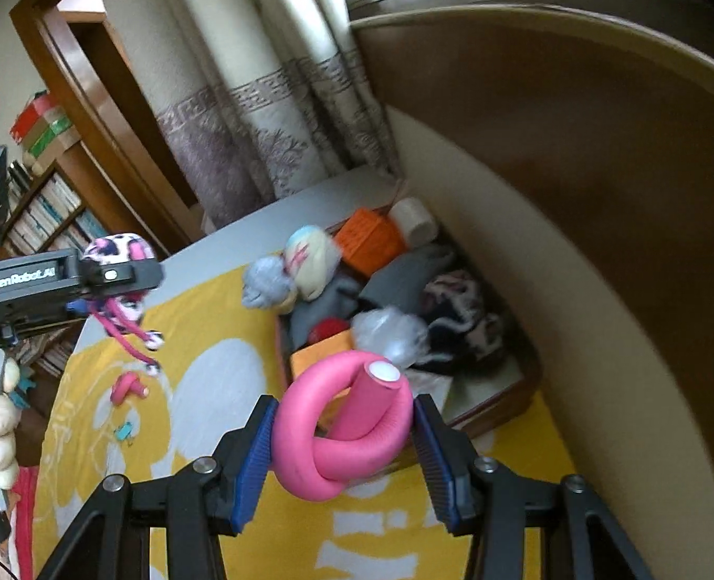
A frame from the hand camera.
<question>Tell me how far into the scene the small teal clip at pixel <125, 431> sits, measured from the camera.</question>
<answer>30.9 cm</answer>
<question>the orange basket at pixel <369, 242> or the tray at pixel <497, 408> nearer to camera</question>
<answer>the tray</answer>
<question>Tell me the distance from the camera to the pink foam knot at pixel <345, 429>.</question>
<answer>10.6 cm</answer>
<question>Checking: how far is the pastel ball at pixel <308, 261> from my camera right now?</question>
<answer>27.5 cm</answer>
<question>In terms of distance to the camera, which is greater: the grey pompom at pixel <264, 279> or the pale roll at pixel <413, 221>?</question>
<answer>the pale roll</answer>
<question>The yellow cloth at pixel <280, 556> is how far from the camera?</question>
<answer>18.3 cm</answer>
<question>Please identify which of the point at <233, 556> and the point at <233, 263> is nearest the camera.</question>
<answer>the point at <233, 556></answer>
